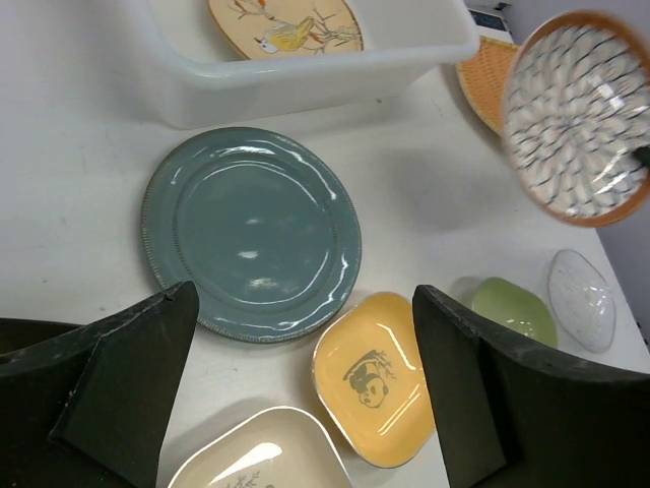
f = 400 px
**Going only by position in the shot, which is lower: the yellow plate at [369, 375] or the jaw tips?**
The yellow plate at [369, 375]

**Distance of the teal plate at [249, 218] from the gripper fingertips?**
10.2in

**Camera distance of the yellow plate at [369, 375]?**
16.0in

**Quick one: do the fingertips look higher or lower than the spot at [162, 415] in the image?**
Higher

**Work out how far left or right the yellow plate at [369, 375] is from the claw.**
Right 2.3in

